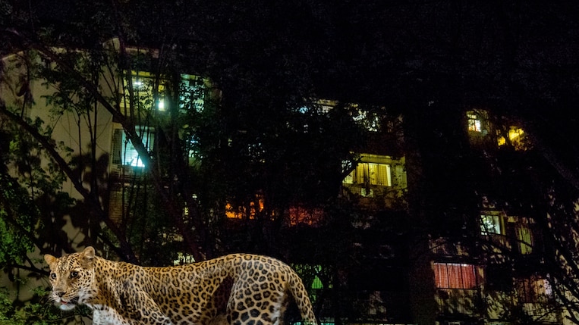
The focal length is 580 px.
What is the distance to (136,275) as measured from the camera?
571 centimetres

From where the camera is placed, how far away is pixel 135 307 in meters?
5.43

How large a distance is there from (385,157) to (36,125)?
12691 millimetres

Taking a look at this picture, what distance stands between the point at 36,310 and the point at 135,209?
10.2ft

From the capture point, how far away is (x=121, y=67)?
34.5 ft

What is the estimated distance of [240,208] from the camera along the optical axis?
13.7 meters

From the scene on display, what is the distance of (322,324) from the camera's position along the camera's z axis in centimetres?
1595

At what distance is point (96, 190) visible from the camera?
13.5 metres

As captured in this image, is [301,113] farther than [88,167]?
No

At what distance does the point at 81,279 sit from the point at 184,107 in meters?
6.76

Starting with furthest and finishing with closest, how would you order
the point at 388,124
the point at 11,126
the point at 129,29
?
the point at 388,124
the point at 11,126
the point at 129,29

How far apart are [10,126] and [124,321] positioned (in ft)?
27.9

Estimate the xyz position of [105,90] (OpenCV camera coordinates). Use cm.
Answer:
(-527, -206, 1634)

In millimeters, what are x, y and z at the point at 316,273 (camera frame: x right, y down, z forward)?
(673, 2859, 14715)

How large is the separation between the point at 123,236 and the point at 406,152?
906 cm

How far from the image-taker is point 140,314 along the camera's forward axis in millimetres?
5372

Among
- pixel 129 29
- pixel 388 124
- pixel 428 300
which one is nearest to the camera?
pixel 129 29

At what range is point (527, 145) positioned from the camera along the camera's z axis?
1508 cm

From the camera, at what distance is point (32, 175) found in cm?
1241

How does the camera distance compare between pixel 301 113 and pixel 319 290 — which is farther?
pixel 319 290

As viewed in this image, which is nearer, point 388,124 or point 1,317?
point 1,317

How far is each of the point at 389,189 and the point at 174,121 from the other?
10.5m

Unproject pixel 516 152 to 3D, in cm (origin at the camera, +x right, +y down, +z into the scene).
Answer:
(573, -24, 1501)
